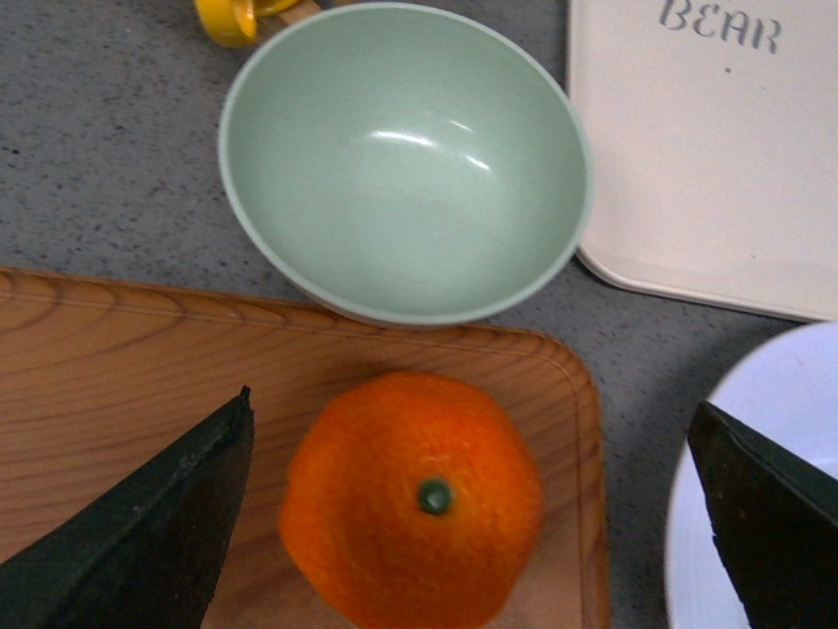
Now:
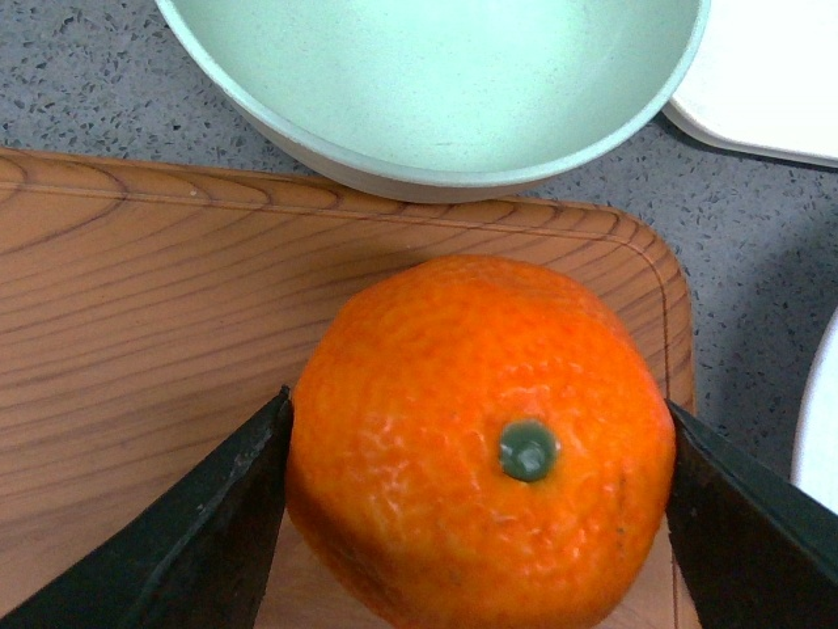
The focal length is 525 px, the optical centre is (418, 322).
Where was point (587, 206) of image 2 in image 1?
[521, 330]
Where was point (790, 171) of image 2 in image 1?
[683, 306]
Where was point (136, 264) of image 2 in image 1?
[188, 364]
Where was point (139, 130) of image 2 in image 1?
[197, 265]
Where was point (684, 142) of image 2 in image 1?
[600, 283]
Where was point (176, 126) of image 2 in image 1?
[223, 263]
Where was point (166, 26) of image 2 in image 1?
[223, 194]
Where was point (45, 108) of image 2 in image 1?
[132, 248]
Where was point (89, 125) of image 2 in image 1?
[162, 261]
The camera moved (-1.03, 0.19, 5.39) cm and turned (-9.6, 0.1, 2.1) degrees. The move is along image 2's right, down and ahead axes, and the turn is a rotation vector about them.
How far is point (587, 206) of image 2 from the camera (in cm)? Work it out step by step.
In image 1: (521, 330)
Lens distortion: small
With the camera's turn undone = (521, 330) rotated by (9.6, -0.1, -2.1) degrees = (520, 238)
Disparity in x = 520 − 587 = -67 px
Pixels from centre = 520 − 418 = 102 px
Depth = (focal length × move right − pixels from centre × move ahead) ÷ disparity = (525 × (-1.03) − 102 × 5.39) ÷ (-67) = (-540.75 − 549.78) ÷ (-67) = -1090.53 ÷ (-67) = 16.3 cm
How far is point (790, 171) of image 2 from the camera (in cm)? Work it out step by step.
In image 1: (683, 306)
Lens distortion: small
With the camera's turn undone = (683, 306) rotated by (9.6, -0.1, -2.1) degrees = (685, 207)
Disparity in x = 685 − 790 = -105 px
Pixels from centre = 685 − 418 = 267 px
Depth = (focal length × move right − pixels from centre × move ahead) ÷ disparity = (525 × (-1.03) − 267 × 5.39) ÷ (-105) = (-540.75 − 1439.13) ÷ (-105) = -1979.88 ÷ (-105) = 18.9 cm
